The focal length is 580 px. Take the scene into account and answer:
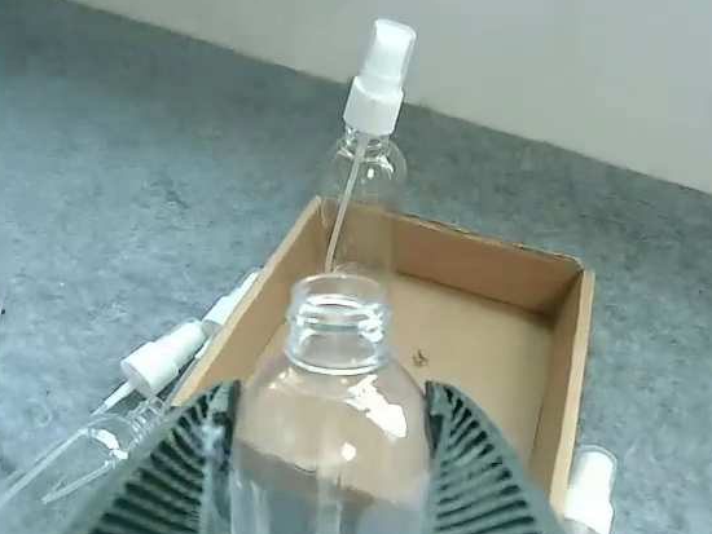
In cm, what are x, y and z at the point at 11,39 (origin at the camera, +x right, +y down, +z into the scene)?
(-30.9, -20.4, 52.7)

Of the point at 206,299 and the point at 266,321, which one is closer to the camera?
the point at 266,321

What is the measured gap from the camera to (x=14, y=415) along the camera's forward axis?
269 millimetres

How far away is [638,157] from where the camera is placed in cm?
42.2

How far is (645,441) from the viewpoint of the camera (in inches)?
10.80

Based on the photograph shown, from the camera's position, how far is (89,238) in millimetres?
354

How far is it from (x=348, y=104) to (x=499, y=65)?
21.9 centimetres

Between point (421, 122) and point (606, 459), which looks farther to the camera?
point (421, 122)

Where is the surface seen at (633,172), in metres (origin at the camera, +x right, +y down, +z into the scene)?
(0.200, -0.068, 0.427)

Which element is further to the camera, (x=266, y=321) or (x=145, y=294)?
(x=145, y=294)

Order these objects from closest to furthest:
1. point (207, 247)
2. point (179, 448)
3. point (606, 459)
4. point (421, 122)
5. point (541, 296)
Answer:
1. point (179, 448)
2. point (606, 459)
3. point (541, 296)
4. point (207, 247)
5. point (421, 122)

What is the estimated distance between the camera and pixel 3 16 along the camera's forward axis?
0.557m

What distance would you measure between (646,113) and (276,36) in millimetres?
297

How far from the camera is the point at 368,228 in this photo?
292 millimetres

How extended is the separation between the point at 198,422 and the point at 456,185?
33.0 cm

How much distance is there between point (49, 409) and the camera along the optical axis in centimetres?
27.2

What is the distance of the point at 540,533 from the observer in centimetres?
8.1

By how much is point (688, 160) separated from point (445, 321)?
0.735ft

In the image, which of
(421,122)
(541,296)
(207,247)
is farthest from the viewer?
(421,122)

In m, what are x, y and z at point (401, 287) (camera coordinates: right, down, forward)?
(0.026, 0.012, 0.335)

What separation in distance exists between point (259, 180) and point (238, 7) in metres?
0.192

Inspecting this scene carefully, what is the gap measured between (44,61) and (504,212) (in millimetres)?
405

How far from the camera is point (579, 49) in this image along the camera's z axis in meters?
0.395
